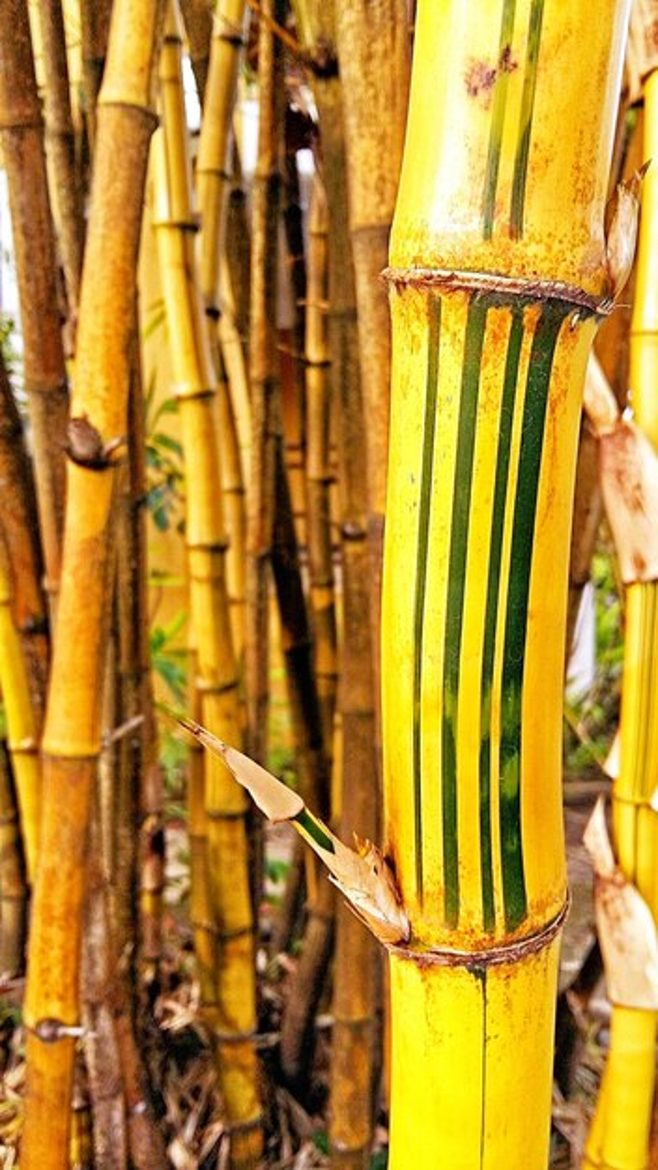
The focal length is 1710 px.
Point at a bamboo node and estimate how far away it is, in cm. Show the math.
Location: (498, 286)
Opposite edges: (382, 271), (614, 305)
Size in pixels = √((614 − 382)² + (305 − 271)²) = 234 px
Physical size ≈ 10.4 cm
Depth = focal length × physical size / size in pixels = 1710 × 10.4 / 234 = 76.0 cm
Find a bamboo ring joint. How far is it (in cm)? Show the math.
Location: (490, 954)
Opposite edges: (391, 954), (559, 931)
Size in pixels = √((559 − 391)² + (954 − 931)²) = 170 px
Physical size ≈ 8.1 cm
Depth = focal length × physical size / size in pixels = 1710 × 8.1 / 170 = 81.5 cm
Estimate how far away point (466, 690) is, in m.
0.79
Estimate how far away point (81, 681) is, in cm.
110.9
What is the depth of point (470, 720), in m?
0.79
